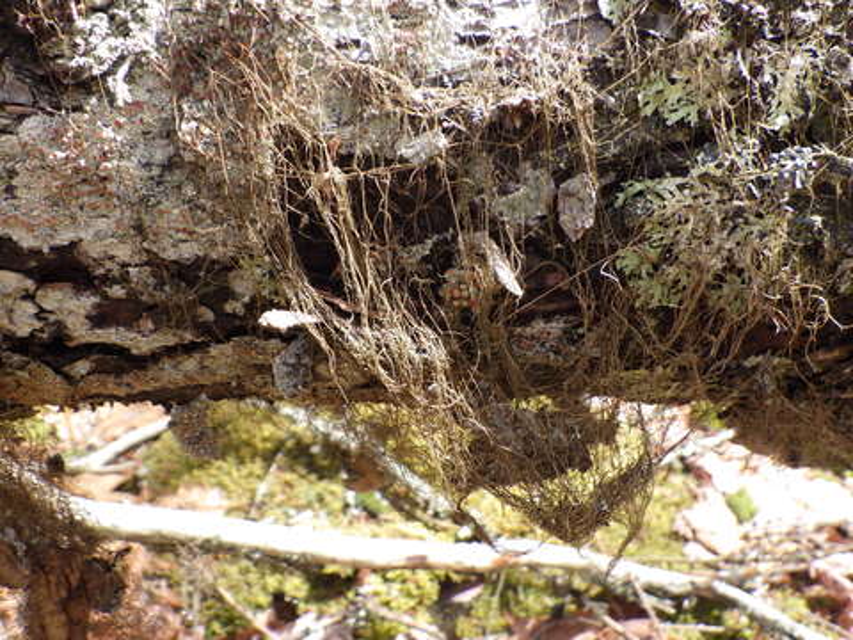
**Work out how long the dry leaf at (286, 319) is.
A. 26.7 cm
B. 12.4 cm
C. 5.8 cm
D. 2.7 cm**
D

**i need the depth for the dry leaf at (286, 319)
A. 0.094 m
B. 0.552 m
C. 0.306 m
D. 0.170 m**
B

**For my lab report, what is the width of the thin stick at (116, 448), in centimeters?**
1.2 cm.

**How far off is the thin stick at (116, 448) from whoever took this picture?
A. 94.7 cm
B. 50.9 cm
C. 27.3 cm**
A

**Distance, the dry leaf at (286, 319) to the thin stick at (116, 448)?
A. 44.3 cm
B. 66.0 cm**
A

